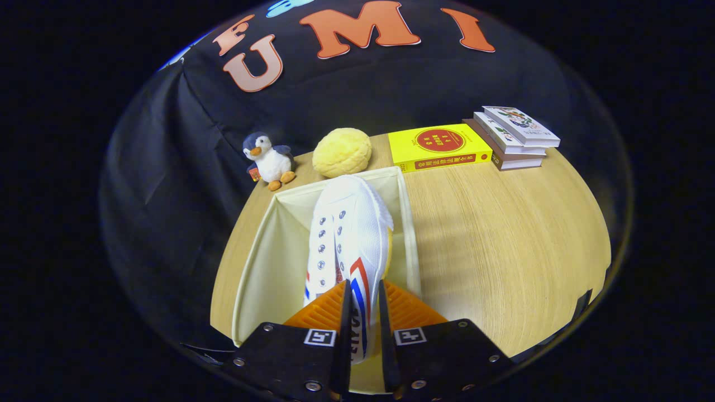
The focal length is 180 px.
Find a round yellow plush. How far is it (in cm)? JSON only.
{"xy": [342, 152], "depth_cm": 42.7}
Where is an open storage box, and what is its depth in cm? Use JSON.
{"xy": [268, 262], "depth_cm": 22.7}
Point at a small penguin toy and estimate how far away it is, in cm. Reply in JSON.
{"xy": [269, 159], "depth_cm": 51.1}
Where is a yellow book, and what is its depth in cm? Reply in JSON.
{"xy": [438, 147], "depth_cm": 42.2}
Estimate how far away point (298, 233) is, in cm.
30.4
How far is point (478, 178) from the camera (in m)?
0.36
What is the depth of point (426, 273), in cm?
27.7
